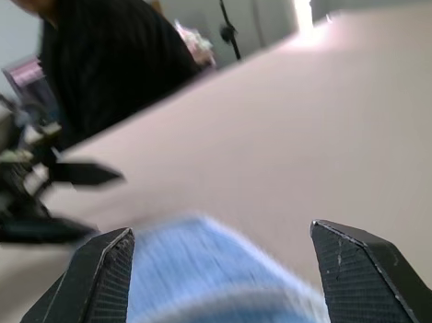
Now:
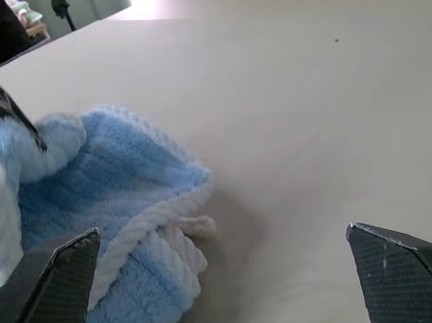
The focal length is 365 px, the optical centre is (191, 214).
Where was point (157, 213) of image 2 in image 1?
out of view
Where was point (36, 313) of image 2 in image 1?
on the gripper
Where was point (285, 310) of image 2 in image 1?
out of view
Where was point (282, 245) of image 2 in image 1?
out of view
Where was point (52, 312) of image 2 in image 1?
on the gripper
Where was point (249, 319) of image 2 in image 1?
out of view
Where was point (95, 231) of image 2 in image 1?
on the gripper
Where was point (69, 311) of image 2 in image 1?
on the gripper
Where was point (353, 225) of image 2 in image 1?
on the gripper
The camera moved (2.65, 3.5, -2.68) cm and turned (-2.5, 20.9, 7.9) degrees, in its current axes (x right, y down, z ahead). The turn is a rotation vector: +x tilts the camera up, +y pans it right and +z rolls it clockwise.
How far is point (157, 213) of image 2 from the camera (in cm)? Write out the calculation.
In image 1: out of view, so can't triangulate
Depth ≈ 15.1 cm
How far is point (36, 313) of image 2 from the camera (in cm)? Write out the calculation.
In image 1: it moves with the camera, so can't triangulate
Depth ≈ 6.3 cm
